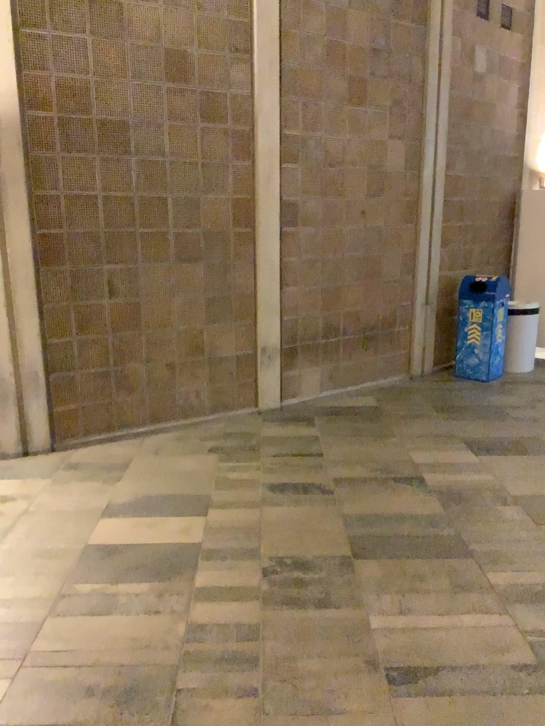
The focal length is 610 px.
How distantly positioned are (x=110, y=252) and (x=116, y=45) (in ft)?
4.57

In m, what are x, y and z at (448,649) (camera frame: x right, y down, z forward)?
(0.69, 1.14, 2.35)

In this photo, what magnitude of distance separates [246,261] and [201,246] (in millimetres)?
421

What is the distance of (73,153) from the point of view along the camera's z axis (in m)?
4.13

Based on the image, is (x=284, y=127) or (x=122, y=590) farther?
(x=284, y=127)

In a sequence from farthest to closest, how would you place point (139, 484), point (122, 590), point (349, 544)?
point (139, 484)
point (349, 544)
point (122, 590)

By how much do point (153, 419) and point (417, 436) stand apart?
2.06 metres

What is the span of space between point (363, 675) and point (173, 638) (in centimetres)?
76

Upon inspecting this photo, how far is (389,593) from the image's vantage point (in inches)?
107

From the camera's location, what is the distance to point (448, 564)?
2930 millimetres

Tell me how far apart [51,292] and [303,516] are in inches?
91.5

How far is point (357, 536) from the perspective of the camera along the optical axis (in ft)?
10.5

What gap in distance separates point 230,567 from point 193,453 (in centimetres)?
150

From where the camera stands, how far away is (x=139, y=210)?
4434 mm

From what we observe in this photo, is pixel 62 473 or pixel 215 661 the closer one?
pixel 215 661

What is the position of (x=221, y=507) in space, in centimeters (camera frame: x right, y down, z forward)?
(-29, 89, 354)

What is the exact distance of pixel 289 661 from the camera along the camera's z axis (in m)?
2.31

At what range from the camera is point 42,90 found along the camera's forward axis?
156 inches

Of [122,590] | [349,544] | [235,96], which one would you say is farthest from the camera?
[235,96]

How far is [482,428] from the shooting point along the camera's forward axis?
4.73 metres

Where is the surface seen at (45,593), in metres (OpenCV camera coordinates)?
(-1.02, 1.07, 2.74)

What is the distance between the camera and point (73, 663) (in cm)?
230

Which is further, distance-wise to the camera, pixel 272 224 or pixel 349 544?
pixel 272 224
